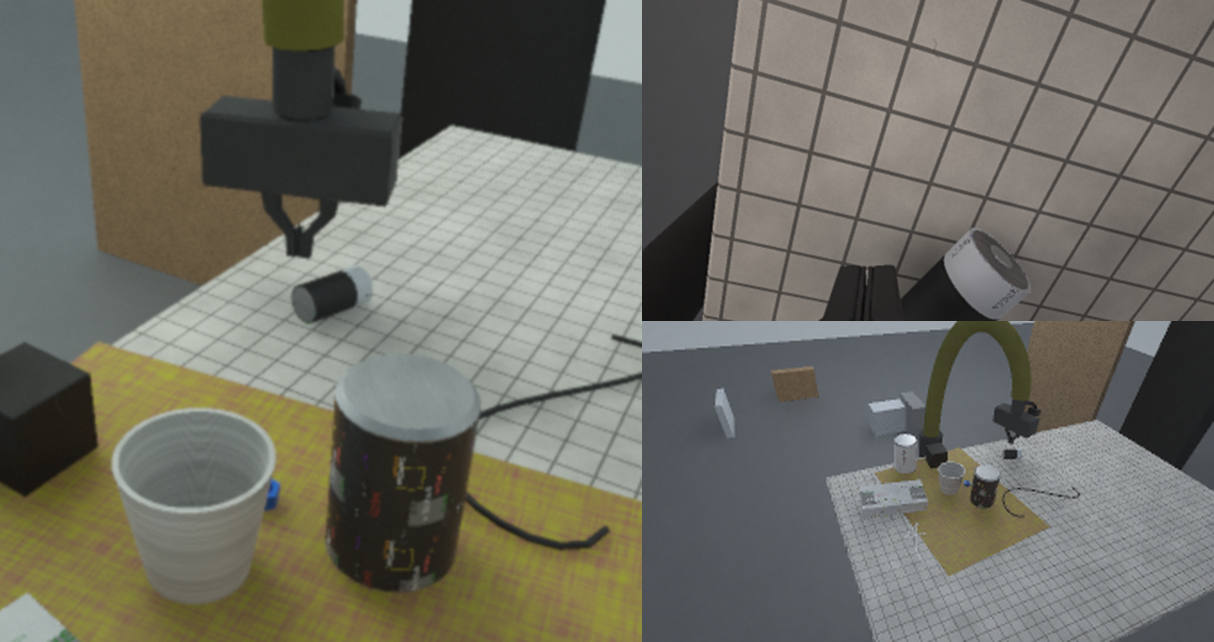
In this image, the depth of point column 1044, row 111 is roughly 13.1 cm.
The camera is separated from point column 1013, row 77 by 12.3 cm.
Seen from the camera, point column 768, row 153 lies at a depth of 12.2 cm.
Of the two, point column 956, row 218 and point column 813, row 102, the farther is point column 956, row 218.
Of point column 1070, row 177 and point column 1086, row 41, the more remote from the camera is point column 1070, row 177.
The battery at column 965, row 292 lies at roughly 12.6 cm from the camera.
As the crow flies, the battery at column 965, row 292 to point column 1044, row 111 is 8.0 cm.
